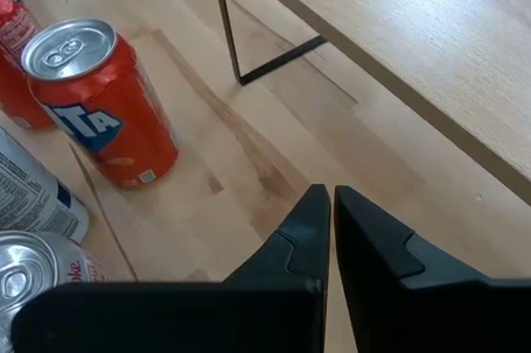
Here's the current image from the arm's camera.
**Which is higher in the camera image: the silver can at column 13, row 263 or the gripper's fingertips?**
the gripper's fingertips

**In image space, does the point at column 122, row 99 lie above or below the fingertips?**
above

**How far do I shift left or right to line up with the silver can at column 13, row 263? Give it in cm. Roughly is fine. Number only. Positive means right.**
-13

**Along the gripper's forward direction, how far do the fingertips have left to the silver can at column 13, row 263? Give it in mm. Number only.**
27

